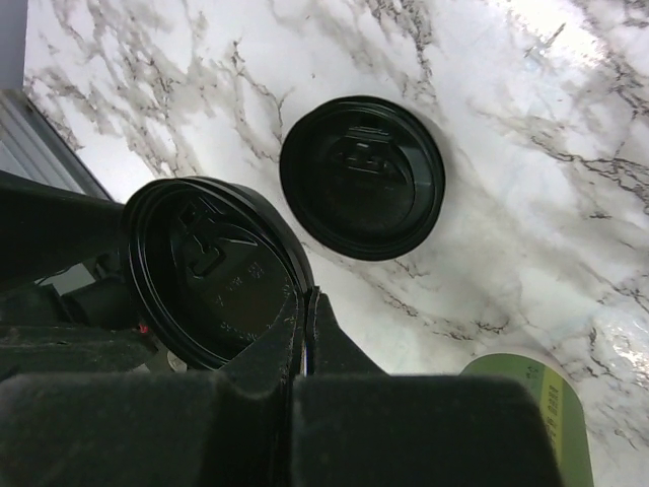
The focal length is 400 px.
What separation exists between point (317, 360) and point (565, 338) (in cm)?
18.6

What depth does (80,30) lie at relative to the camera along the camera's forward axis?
0.35 m

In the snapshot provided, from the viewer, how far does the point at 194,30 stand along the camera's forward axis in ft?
0.93

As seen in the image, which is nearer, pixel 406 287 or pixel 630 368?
pixel 630 368

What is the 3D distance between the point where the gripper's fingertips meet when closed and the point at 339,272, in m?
0.13

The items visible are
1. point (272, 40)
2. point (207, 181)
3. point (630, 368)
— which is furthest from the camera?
point (272, 40)

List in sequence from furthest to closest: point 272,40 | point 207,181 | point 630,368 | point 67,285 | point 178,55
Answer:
1. point 67,285
2. point 178,55
3. point 272,40
4. point 630,368
5. point 207,181

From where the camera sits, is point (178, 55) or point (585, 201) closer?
point (585, 201)

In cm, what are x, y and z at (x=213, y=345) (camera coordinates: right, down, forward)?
(-5.3, 4.7, 18.6)

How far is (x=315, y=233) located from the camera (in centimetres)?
24.4

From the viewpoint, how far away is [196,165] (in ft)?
1.07

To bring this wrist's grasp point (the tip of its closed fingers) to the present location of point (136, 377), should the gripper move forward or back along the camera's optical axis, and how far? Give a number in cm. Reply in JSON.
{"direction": "back", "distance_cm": 11.5}

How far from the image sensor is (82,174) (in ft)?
1.40

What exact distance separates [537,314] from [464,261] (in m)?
0.05

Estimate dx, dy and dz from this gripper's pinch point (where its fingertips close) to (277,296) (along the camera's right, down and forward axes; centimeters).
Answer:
(-1.4, 0.1, 1.3)

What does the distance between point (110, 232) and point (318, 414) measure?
17.3 centimetres

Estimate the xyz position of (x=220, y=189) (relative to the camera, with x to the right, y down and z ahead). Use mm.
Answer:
(-40, -21, 148)

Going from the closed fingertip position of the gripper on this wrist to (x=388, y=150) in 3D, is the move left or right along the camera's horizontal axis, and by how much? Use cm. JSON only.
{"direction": "right", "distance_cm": 3.8}

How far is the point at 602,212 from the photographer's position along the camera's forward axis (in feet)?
0.61

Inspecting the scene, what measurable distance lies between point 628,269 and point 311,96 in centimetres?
19.5

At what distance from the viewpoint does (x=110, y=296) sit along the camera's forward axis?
0.40 m

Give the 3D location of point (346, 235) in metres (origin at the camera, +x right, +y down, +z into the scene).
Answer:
(0.011, -0.006, 0.240)

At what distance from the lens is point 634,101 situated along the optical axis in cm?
16.7

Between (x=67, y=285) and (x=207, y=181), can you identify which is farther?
(x=67, y=285)

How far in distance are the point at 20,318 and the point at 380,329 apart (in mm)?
296

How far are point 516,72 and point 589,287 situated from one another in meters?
0.11

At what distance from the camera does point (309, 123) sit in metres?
0.21
